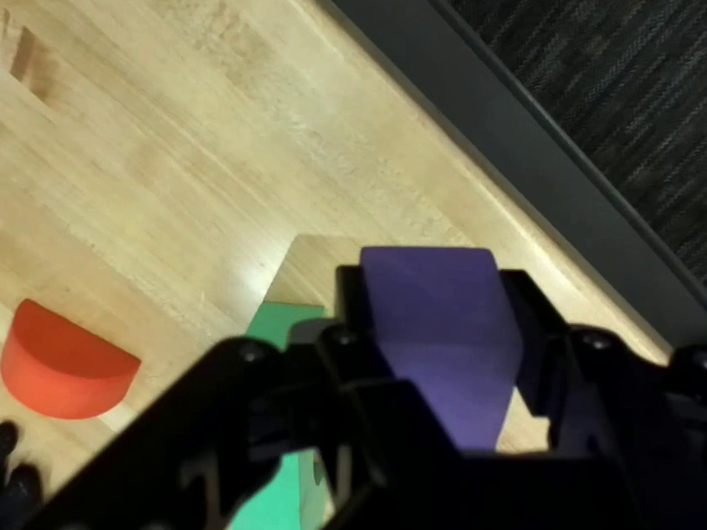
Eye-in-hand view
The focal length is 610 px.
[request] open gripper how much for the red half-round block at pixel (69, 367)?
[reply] 5.3cm
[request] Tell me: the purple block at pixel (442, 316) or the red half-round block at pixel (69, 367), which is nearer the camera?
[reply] the purple block
